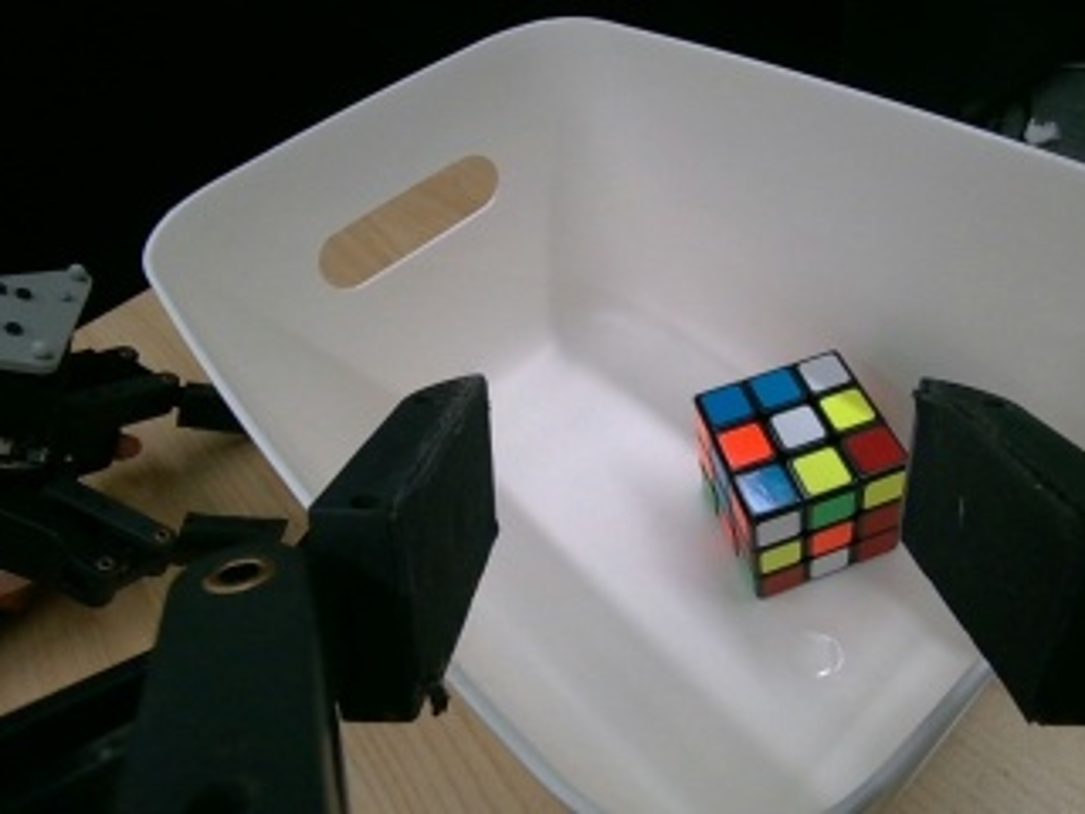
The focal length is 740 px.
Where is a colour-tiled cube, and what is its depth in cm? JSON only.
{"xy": [801, 452], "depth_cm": 24.2}
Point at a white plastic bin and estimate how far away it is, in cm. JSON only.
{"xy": [737, 222], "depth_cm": 28.5}
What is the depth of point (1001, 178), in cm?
19.5
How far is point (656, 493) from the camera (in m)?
0.309
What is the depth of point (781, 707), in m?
0.247
